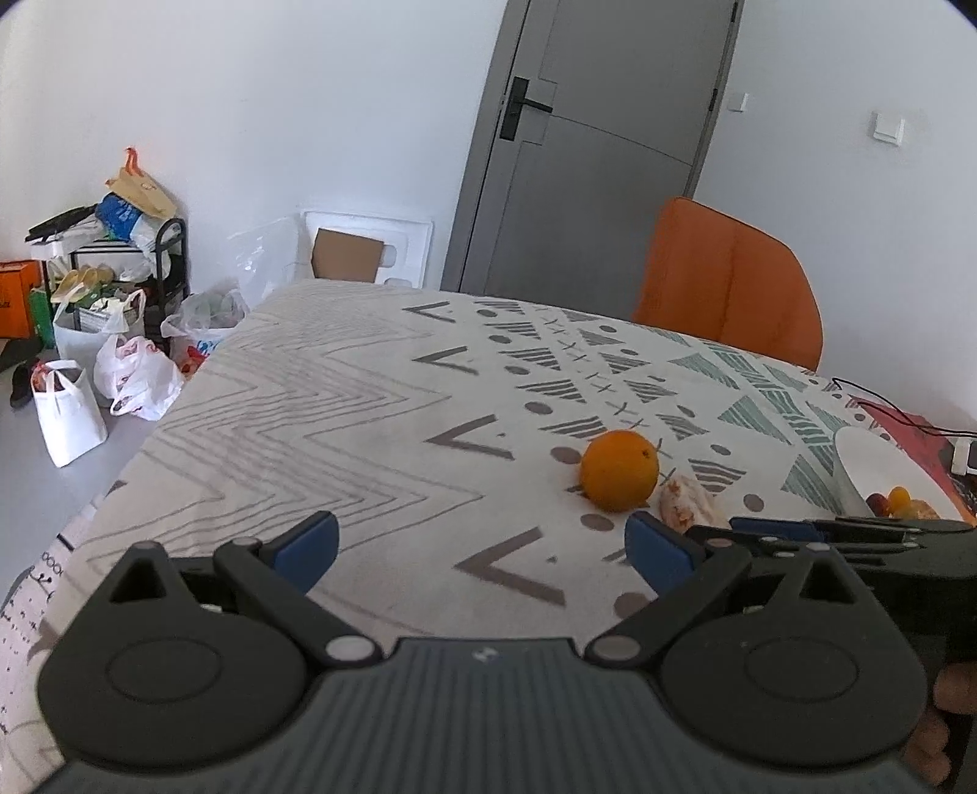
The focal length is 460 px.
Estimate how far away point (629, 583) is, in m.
0.182
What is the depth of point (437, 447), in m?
0.232
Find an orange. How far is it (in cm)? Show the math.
Pixel: (618, 467)
Opposite edges: (619, 430), (619, 511)
Span in pixels = 511 - 430 = 81 px
Actual span ~ 4.0 cm
Distance from the camera = focal length * actual span / span in pixels = 460 * 4.0 / 81 = 22.7 cm
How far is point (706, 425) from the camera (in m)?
0.315
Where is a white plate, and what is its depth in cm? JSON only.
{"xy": [870, 464], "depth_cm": 29.6}
